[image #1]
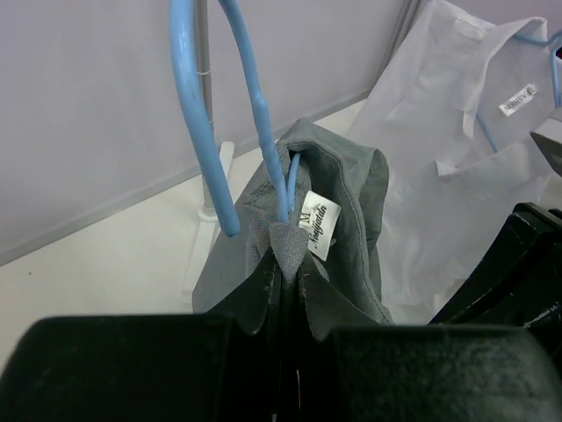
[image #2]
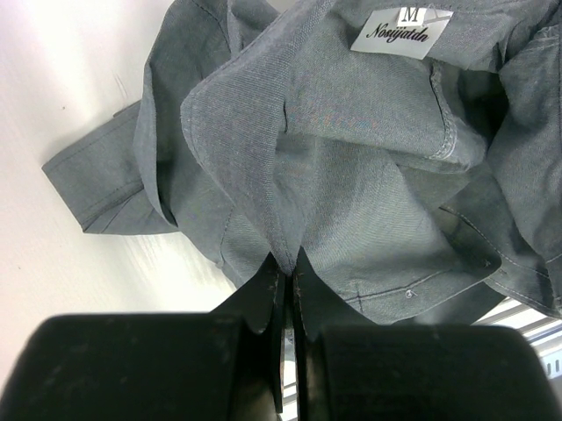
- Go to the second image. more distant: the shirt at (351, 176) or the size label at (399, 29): the shirt
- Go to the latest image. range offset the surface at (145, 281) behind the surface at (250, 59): 18.2 centimeters
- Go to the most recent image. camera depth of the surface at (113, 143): 25.2 centimeters
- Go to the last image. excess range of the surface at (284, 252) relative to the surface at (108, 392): 8.1 centimeters
